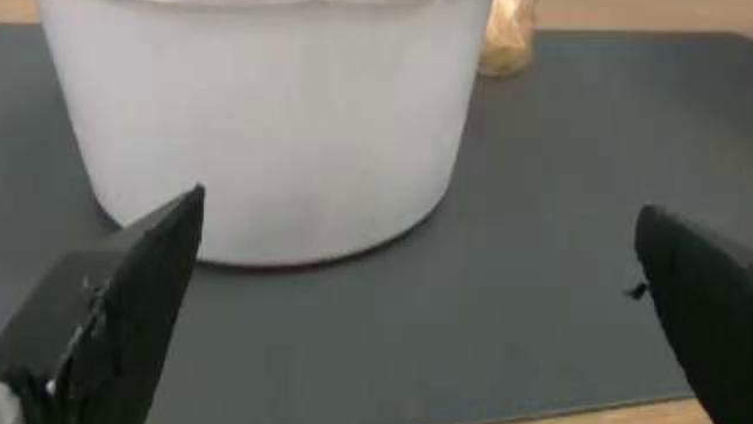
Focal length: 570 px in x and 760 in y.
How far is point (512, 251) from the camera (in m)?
0.266
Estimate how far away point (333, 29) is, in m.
0.201
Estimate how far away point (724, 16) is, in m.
0.665
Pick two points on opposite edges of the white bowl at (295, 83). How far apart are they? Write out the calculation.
Physical span ≈ 17.4 cm
Edge pixels: (56, 67), (469, 96)
Span in pixels = sqrt((469 - 56)^2 + (96 - 67)^2) = 414 px
